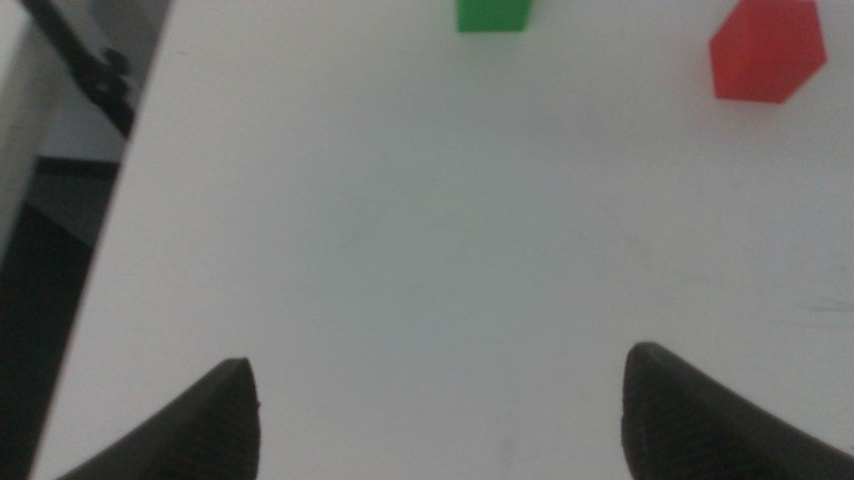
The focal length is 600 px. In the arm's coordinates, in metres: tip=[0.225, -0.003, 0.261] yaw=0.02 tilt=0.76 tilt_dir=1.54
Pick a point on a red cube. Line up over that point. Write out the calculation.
Red cube: at (766, 50)
Spot straight below the gripper: (426, 447)
Error right in the image ≈ 0.224 m
Error up in the image ≈ 0.230 m
Image right, in the arm's axes = (cos(yaw), sin(yaw)) = (cos(0.02), sin(0.02)) = (1.000, 0.020)
Image up, in the arm's axes = (-sin(yaw), cos(yaw)) = (-0.020, 1.000)
Move = error right × image right + error up × image up = 0.224 × (1.000, 0.020) + 0.230 × (-0.020, 1.000) = (0.219, 0.234) m
Goal = tip + move = (0.225, -0.003) + (0.219, 0.234) = (0.444, 0.231) m
Distance to move = √(0.219² + 0.234²) = 0.320 m
Lined up before moving (within 0.02 m)? 0.320 ≥ 0.02, so no
